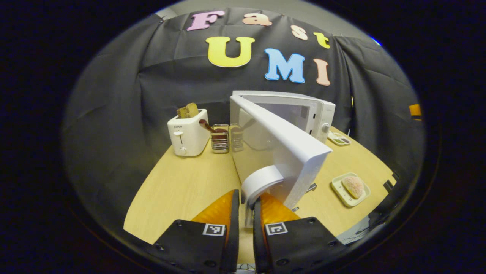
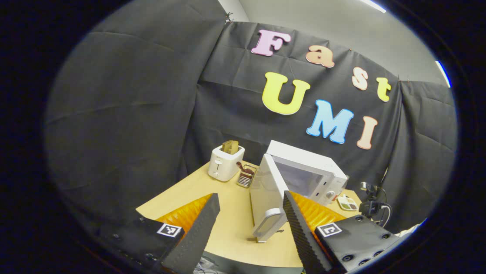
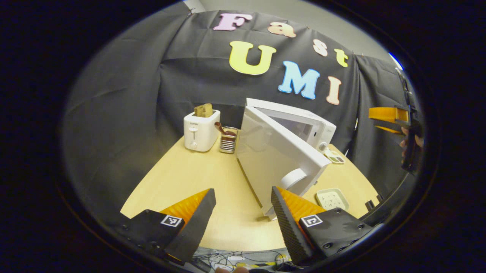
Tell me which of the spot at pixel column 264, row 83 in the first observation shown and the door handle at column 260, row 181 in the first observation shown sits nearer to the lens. The door handle at column 260, row 181 in the first observation shown.
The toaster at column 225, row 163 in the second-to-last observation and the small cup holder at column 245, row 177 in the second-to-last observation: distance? About 14.1 cm.
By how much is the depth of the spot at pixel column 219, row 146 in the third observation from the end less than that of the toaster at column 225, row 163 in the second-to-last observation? 18.3 cm.
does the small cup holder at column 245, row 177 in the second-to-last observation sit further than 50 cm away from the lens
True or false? True.
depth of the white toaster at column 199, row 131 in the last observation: About 49.6 cm.
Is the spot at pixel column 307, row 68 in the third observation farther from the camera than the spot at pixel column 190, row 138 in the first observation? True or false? True.
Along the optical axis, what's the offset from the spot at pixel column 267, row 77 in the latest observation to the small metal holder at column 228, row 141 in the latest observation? About -24.3 cm.
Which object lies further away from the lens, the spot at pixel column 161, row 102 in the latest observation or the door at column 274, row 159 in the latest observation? The spot at pixel column 161, row 102 in the latest observation.
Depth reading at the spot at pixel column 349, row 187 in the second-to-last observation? About 96.6 cm.
